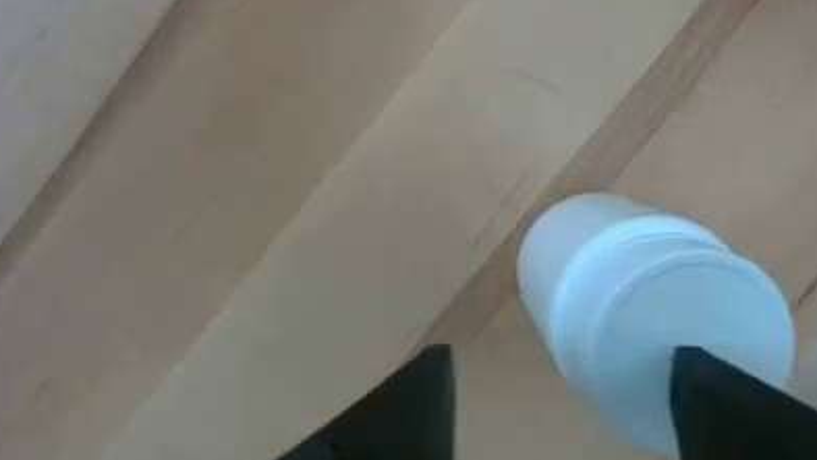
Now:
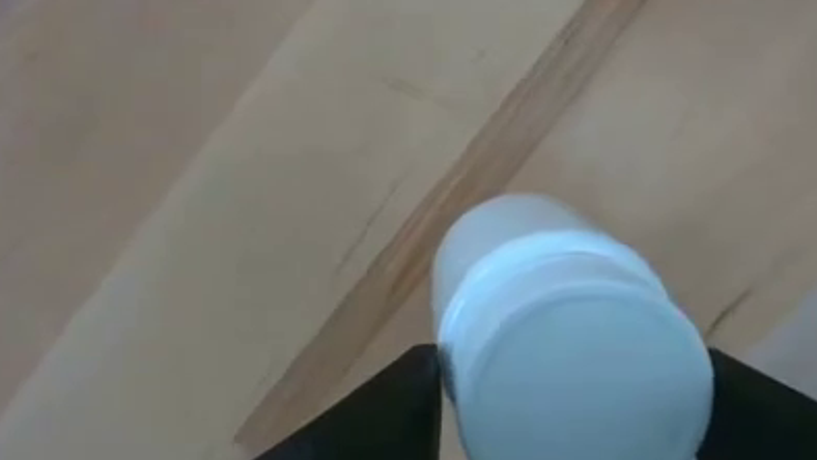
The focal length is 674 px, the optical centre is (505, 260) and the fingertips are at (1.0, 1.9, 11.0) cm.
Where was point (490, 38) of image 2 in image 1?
[616, 39]
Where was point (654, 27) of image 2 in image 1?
[758, 34]
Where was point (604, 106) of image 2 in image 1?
[710, 102]
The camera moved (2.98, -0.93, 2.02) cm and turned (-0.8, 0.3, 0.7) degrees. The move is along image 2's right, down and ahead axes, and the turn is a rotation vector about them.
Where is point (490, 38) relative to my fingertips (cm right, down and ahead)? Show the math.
In image 1: (616, 39)
Lens distortion: small
With the camera's turn undone = (616, 39) rotated by (0.8, -0.3, -0.7) degrees = (610, 27)
Parallax in x = 610 − 490 = 120 px
Pixels from centre = 610 − 505 = 105 px
Depth = (focal length × move right − pixels from centre × move ahead) ÷ parallax = (674 × 2.98 − 105 × 2.02) ÷ 120 = (2008.52 − 212.1) ÷ 120 = 1796.42 ÷ 120 = 15.0 cm
Right of the camera = (x − centre x) × depth ÷ focal length = (490 − 505) × 15.0 ÷ 674 = -0.3 cm
Down from the camera = (y − centre y) × depth ÷ focal length = (38 − 260) × 15.0 ÷ 674 = -4.9 cm
From the fingertips = (right, down, depth) − fingertips = (-0.3, -4.9, 15.0) − (1.0, 1.9, 11.0) = (-1.3, -6.8, 4.0) cm
Between the fingers? no
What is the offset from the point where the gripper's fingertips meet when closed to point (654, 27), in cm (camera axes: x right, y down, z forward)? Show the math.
In image 1: (758, 34)
Lens distortion: small
With the camera's turn undone = (758, 34) rotated by (0.8, -0.3, -0.7) degrees = (752, 21)
Parallax in x = 752 − 654 = 98 px
Pixels from centre = 752 − 505 = 247 px
Depth = (focal length × move right − pixels from centre × move ahead) ÷ parallax = (674 × 2.98 − 247 × 2.02) ÷ 98 = (2008.52 − 498.94) ÷ 98 = 1509.58 ÷ 98 = 15.4 cm
Right of the camera = (x − centre x) × depth ÷ focal length = (654 − 505) × 15.4 ÷ 674 = 3.4 cm
Down from the camera = (y − centre y) × depth ÷ focal length = (27 − 260) × 15.4 ÷ 674 = -5.3 cm
From the fingertips = (right, down, depth) − fingertips = (3.4, -5.3, 15.4) − (1.0, 1.9, 11.0) = (2.4, -7.2, 4.4) cm
Between the fingers? no
